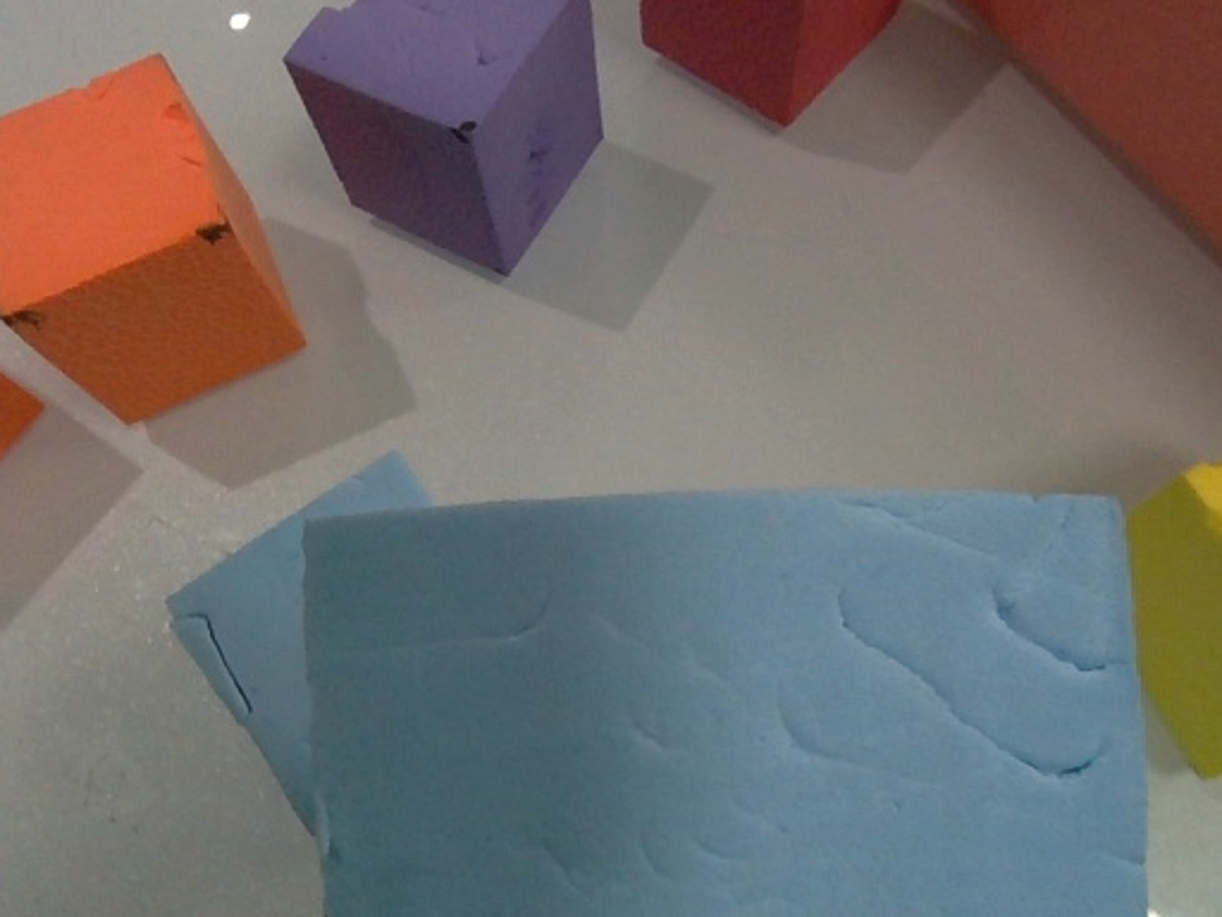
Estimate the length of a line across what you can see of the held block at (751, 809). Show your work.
Real size ≈ 5.6 cm
Opposite edges: (323, 809), (1144, 809)
Size in the image = 1144 − 323 = 821 px
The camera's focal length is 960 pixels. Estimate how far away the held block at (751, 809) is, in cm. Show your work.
Distance = focal length × real size / size in the image = 960 × 5.6 / 821 = 6.5 cm
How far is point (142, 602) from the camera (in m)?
0.266
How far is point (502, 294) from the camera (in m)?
0.286
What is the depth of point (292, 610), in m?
0.191
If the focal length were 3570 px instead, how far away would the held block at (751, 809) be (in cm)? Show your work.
Distance = focal length × real size / size in the image = 3570 × 5.6 / 821 = 24.4 cm
